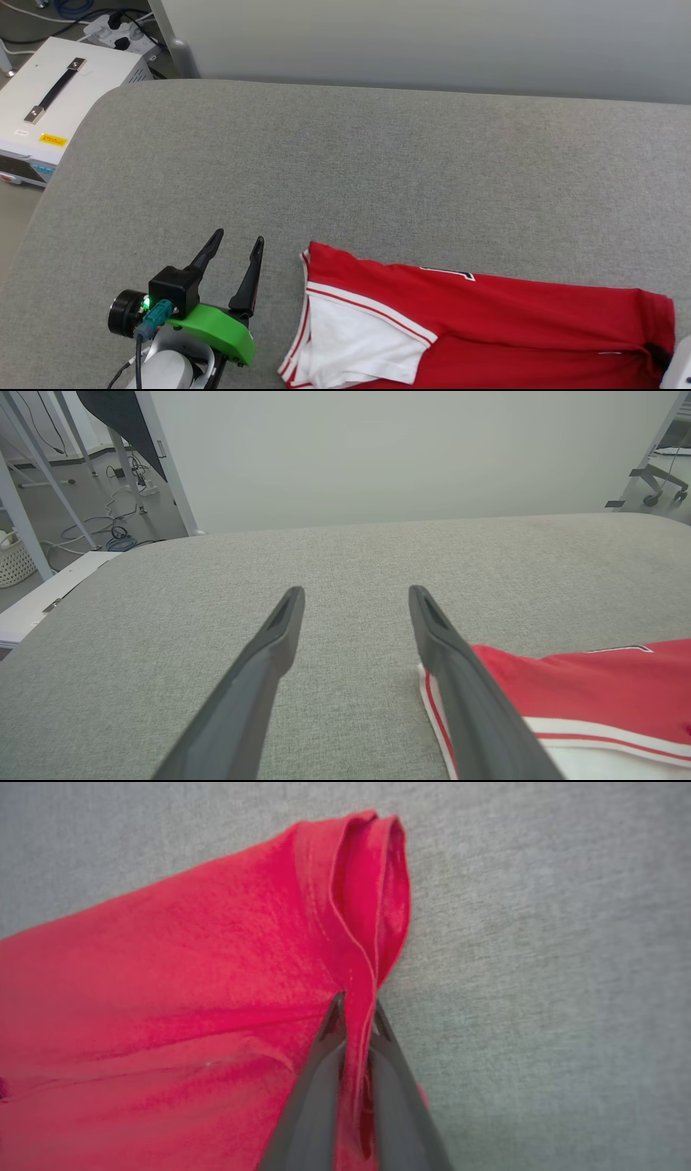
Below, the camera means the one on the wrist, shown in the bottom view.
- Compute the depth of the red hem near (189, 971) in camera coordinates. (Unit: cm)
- around 11.4cm
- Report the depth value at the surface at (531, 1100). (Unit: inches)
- around 3.7in
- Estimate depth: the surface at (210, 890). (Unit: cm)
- around 11.0cm
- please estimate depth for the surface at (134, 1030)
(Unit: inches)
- around 4.8in
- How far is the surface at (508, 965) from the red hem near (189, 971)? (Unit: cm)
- around 12.7cm
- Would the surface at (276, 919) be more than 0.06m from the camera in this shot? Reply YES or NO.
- YES
